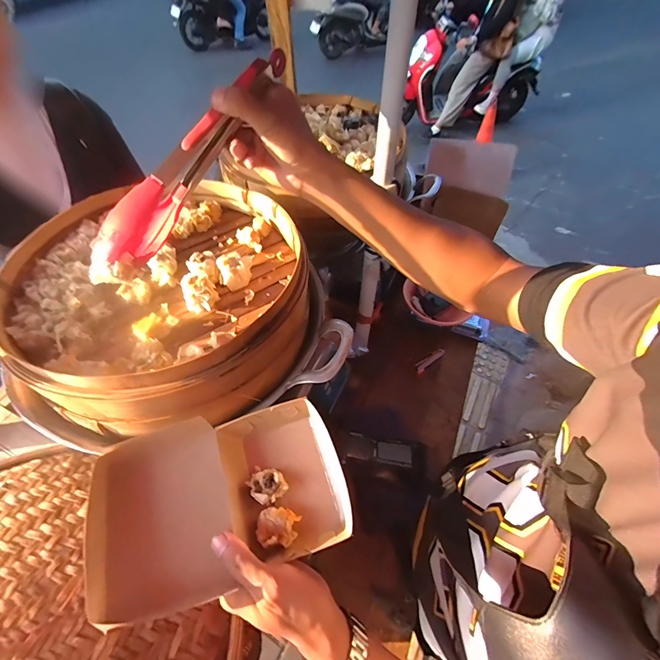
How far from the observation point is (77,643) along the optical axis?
265 mm

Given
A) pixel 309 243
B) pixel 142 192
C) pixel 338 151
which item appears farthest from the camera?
pixel 309 243

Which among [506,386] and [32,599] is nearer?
[32,599]

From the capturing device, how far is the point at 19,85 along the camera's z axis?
1.888ft

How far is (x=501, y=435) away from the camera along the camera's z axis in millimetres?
1538

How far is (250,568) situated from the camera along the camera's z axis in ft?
0.89

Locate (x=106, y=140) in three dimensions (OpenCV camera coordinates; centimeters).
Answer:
(-48.3, -40.8, 72.3)

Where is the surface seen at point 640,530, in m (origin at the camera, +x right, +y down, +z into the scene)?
(0.192, 0.124, 0.207)

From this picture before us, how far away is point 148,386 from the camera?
358 millimetres

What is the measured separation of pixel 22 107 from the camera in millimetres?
585

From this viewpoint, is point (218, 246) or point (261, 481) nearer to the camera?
point (261, 481)

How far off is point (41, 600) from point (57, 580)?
15mm

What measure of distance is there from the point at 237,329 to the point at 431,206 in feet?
2.26

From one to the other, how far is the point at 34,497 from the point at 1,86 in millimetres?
655

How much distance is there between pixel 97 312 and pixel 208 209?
9.33 inches

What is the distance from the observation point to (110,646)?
26.9 centimetres

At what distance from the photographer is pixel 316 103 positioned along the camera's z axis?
2.639ft

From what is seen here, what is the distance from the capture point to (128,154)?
30.73 inches

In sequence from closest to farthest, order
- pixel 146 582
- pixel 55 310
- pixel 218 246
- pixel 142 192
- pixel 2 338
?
pixel 146 582 < pixel 142 192 < pixel 2 338 < pixel 55 310 < pixel 218 246

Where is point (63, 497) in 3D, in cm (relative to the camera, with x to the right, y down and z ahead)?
(-28.6, 18.1, 36.1)

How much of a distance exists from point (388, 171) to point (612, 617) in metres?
0.49

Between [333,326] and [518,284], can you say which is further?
[333,326]

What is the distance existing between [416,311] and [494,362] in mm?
1236
